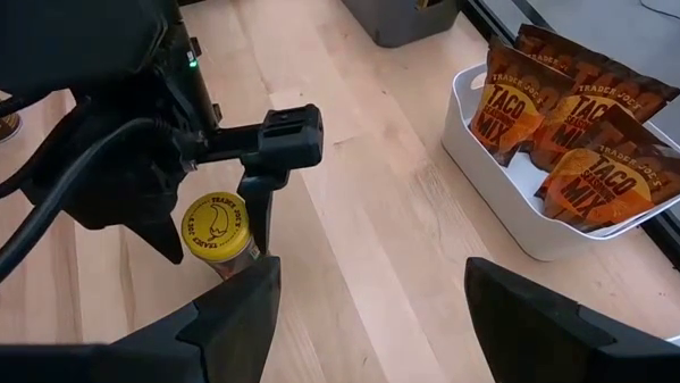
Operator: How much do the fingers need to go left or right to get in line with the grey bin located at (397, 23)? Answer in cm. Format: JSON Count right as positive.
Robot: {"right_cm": 6.3}
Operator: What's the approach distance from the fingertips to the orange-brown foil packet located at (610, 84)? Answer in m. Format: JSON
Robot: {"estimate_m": 0.226}
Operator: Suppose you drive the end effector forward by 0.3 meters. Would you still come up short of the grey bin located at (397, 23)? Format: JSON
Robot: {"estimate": true}
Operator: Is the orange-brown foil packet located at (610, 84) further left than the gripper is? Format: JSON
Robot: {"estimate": false}
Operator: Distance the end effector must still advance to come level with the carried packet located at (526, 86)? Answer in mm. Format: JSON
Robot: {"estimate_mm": 235}
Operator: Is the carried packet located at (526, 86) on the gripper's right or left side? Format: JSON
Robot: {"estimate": "right"}
